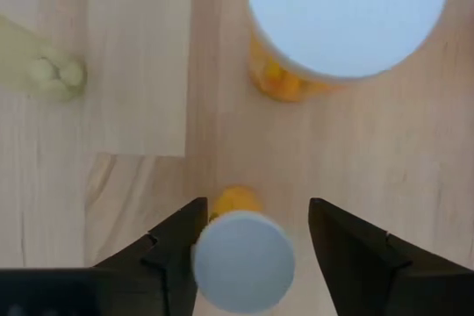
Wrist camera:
> From the wrist camera, does the larger orange bottle at pixel (341, 35) show up left or right of the gripper?
right
> how much do we shift the wrist sideways to center the fingers on the small orange bottle at pixel (243, 262)
No need to be exact. Don't use digits.
left by one centimetre
> Depth of the small orange bottle at pixel (243, 262) from the viewer? No need to be exact. Don't use digits.
seven centimetres
> From this vantage point, how far off is the larger orange bottle at pixel (341, 35)? No need to be exact. Don't use digits.
six centimetres
